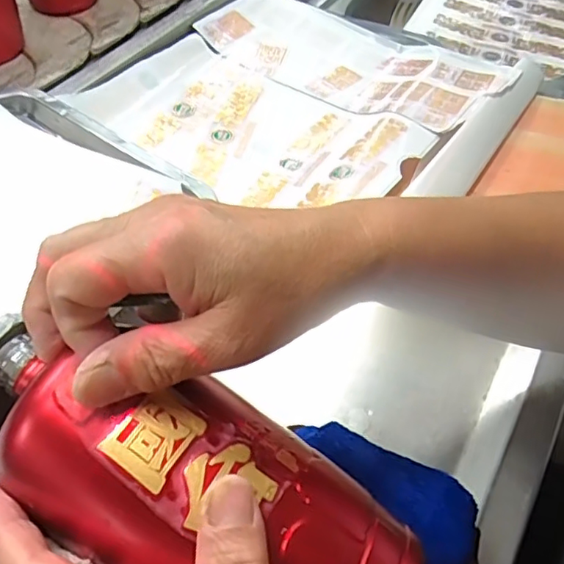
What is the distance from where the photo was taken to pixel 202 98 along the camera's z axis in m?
0.559

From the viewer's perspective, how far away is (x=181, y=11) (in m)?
0.619

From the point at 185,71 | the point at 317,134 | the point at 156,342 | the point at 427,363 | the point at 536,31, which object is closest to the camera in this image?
the point at 156,342

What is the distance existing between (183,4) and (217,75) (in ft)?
0.403

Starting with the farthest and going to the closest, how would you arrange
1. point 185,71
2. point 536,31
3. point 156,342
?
point 536,31 → point 185,71 → point 156,342

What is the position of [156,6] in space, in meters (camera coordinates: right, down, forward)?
(-0.143, -0.314, 0.624)

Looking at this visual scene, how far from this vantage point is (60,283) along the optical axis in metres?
0.195

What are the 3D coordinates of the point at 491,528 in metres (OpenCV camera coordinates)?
(0.114, 0.132, 0.317)

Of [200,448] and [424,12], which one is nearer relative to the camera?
[200,448]

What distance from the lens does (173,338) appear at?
0.202 metres

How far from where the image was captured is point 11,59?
0.571m

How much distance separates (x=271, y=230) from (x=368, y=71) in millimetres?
440

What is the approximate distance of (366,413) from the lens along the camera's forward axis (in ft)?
1.190

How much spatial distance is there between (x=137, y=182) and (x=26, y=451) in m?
0.227

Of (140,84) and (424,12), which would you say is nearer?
(140,84)

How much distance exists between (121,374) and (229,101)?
420 millimetres

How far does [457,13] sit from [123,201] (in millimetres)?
577

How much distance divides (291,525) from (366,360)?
7.18 inches

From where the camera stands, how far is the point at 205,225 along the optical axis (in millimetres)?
200

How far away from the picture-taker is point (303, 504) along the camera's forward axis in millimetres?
213

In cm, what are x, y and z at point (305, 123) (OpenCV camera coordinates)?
(2.3, -15.4, 53.9)

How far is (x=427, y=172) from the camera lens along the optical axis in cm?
44.9

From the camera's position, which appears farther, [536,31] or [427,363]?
[536,31]
